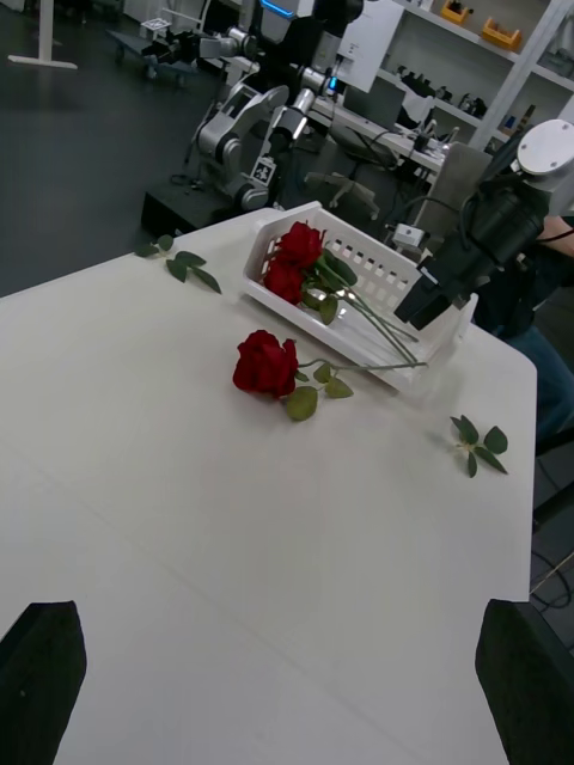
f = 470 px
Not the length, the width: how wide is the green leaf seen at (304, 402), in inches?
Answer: About 1.6 in across.
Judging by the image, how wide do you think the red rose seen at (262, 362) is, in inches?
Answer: My estimate is 2.9 in.
